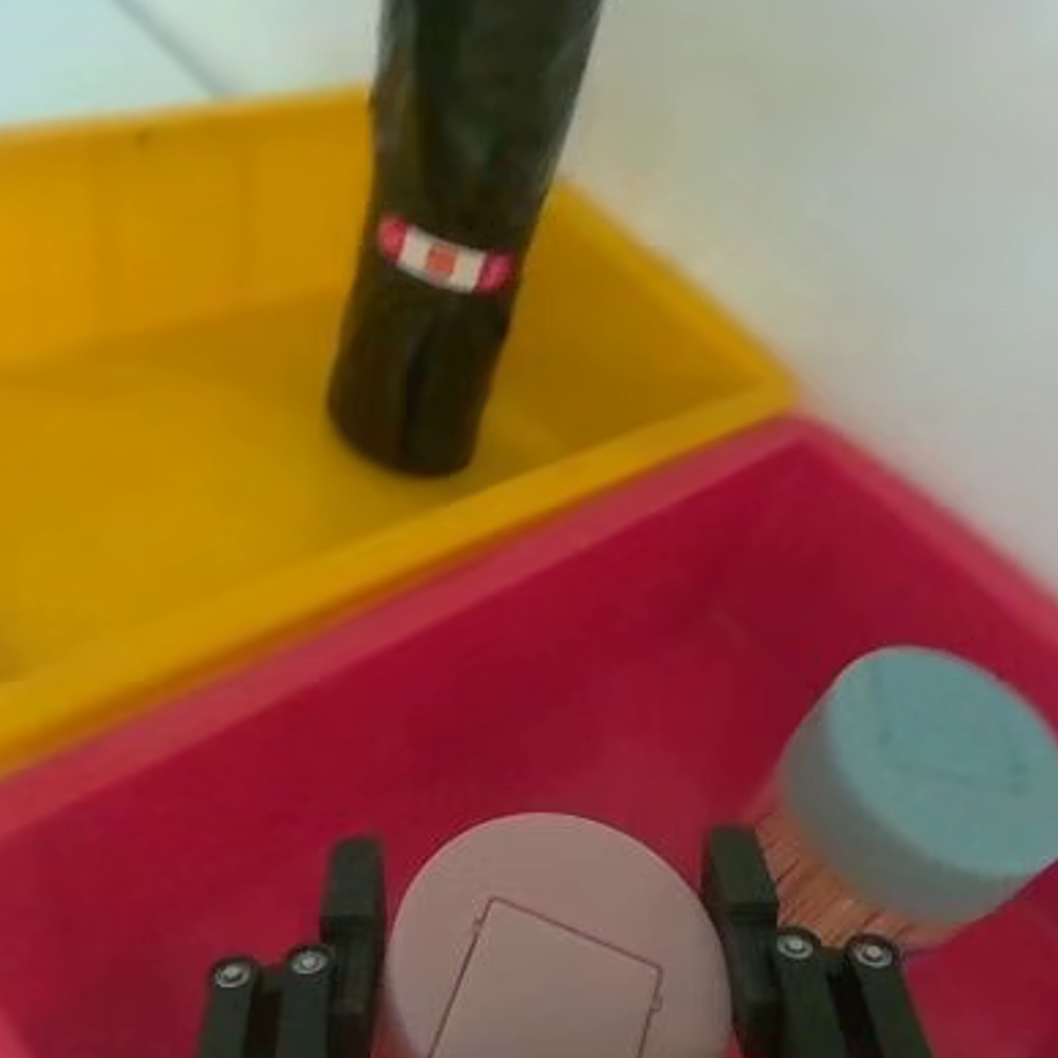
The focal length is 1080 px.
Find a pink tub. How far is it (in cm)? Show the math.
Position in the image: (535, 980)
Edges: (385, 955), (721, 955)
Apparent span = 721 − 385 = 336 px
Actual span ≈ 4.8 cm
Distance = focal length × actual span / apparent span = 1080 × 4.8 / 336 = 15.4 cm
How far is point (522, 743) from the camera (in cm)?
26.2
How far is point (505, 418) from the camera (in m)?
0.34
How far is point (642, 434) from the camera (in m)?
0.25
